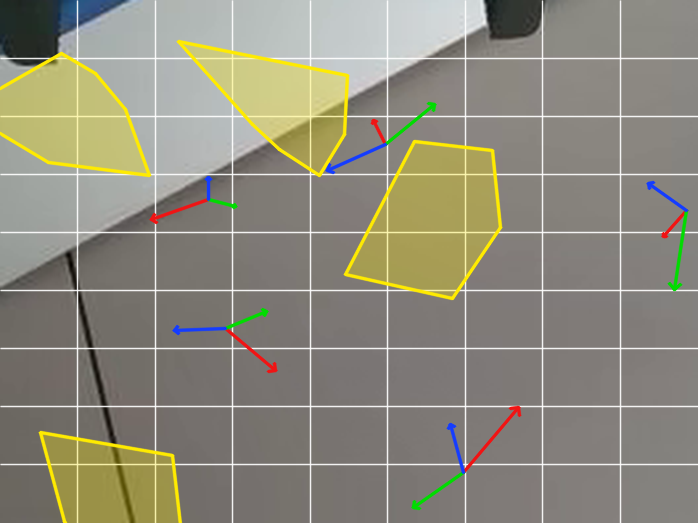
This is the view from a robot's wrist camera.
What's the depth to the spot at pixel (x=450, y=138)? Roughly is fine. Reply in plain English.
The spot at pixel (x=450, y=138) sits about 22 inches away.
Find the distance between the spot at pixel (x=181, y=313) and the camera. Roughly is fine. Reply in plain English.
It's about 24 inches away.
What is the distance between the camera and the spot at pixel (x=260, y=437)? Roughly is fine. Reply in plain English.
The camera is 22 inches from the spot at pixel (x=260, y=437).
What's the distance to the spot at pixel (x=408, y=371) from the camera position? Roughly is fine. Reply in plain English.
21 inches or so.
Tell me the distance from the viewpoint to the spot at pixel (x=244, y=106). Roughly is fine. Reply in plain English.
That's 22 inches.
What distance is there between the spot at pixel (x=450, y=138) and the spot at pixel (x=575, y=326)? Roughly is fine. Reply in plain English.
Around 5 inches, point to point.
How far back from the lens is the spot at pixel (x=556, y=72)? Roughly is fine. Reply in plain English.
21 inches from the camera.
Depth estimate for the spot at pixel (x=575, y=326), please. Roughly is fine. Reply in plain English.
It's 20 inches away.
